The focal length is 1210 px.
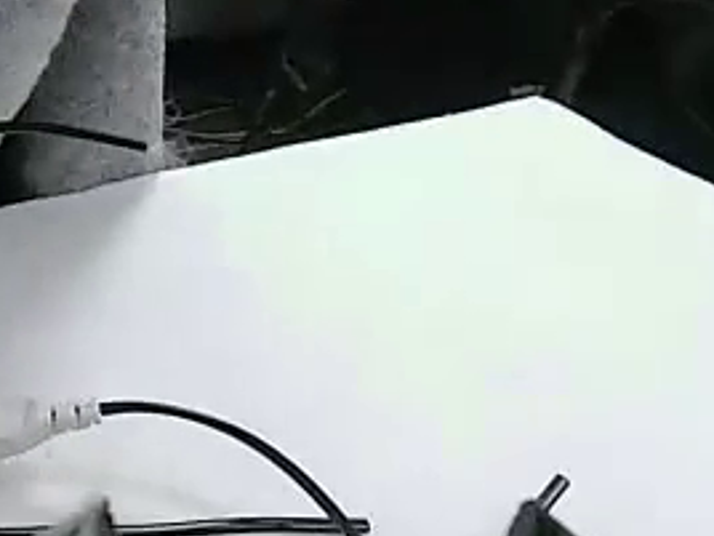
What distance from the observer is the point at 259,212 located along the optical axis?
1.499 ft

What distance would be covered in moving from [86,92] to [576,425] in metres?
0.23

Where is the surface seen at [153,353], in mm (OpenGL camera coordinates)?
(-64, -27, -376)

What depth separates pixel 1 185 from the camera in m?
0.46

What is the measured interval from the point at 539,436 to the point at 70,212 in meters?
0.18

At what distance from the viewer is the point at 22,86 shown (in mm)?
390

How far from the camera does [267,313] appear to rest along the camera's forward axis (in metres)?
0.41

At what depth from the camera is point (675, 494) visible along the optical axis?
0.38m

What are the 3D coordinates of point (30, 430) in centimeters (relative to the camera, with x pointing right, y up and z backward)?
(-9.0, -4.5, -32.6)

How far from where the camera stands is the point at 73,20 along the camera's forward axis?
1.516 ft

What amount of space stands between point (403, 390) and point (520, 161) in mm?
177

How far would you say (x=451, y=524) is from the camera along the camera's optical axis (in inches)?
13.69

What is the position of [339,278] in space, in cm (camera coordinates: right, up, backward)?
(-0.6, -0.4, -43.3)

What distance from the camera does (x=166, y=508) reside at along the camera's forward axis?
1.065 feet

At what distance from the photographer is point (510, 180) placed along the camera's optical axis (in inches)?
20.49
